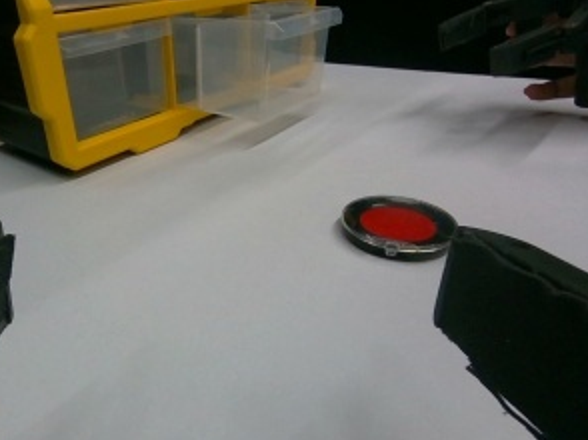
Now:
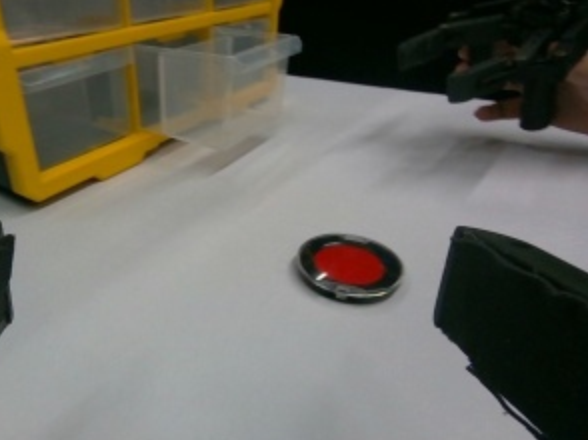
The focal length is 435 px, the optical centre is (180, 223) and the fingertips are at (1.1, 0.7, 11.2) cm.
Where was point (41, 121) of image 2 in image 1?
[79, 88]
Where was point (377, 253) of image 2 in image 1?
[427, 212]
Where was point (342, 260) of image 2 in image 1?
[390, 220]
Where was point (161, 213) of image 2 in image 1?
[197, 181]
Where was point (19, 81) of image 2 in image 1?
[59, 45]
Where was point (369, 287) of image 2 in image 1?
[420, 243]
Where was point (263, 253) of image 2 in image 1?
[303, 215]
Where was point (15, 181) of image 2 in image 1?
[52, 147]
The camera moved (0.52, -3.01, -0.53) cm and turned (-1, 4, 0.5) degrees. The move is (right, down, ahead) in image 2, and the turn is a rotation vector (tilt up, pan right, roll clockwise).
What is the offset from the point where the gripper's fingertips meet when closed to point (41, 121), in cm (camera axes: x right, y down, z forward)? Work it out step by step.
Same point in image 1: (79, 88)
Lens distortion: small
Without the rotation = (79, 88) rotated by (1, -4, -0.5) degrees = (44, 78)
Shift in y = 78 - 121 = -43 px
Pixels from centre = 78 - 223 = -145 px
Depth = (focal length * move down - pixels from centre * move ahead) / shift = (435 * (-3.01) - (-145) * (-0.53)) / (-43) = (-1309.35 - 76.85) / (-43) = -1386.2 / (-43) = 32.2 cm
Right of the camera = (x - centre x) * depth / focal length = (41 - 180) * 32.2 / 435 = -10.3 cm
Down from the camera = (y - centre y) * depth / focal length = (121 - 223) * 32.2 / 435 = -7.6 cm
Offset = (right, down, depth) - fingertips = (-10.3, -7.6, 32.2) - (1.1, 0.7, 11.2) = (-11.4, -8.3, 21.0) cm
Would closing now pinch that exact spot? no
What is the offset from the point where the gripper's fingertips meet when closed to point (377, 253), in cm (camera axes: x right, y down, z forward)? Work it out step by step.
Same point in image 1: (427, 212)
Lens distortion: small
Without the rotation = (427, 212) rotated by (1, -4, -0.5) degrees = (388, 203)
Shift in y = 203 - 253 = -50 px
Pixels from centre = 203 - 223 = -20 px
Depth = (focal length * move down - pixels from centre * move ahead) / shift = (435 * (-3.01) - (-20) * (-0.53)) / (-50) = (-1309.35 - 10.6) / (-50) = -1319.95 / (-50) = 26.4 cm
Right of the camera = (x - centre x) * depth / focal length = (377 - 180) * 26.4 / 435 = 12.0 cm
Down from the camera = (y - centre y) * depth / focal length = (253 - 223) * 26.4 / 435 = 1.8 cm
Offset = (right, down, depth) - fingertips = (12.0, 1.8, 26.4) - (1.1, 0.7, 11.2) = (10.9, 1.1, 15.2) cm
Would closing now pinch that exact spot? no
